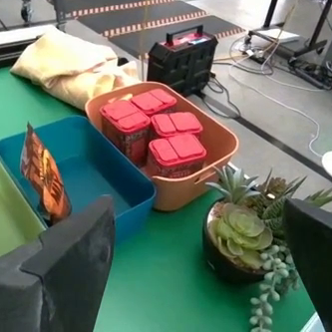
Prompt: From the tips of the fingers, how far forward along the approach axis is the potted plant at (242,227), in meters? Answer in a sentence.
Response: Moving straight along its axis, the tool tip reaches the level of the potted plant at (242,227) after 0.191 m.

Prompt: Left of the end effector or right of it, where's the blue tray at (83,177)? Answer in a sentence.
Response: Relative to the gripper, the blue tray at (83,177) is on the left.

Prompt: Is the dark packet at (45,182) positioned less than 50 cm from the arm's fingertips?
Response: Yes

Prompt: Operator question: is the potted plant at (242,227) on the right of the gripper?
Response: Yes

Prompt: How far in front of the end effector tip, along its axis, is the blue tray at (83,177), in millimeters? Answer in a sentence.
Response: In the pointing direction, the distance still to close between the jaws and the blue tray at (83,177) is 327 mm.

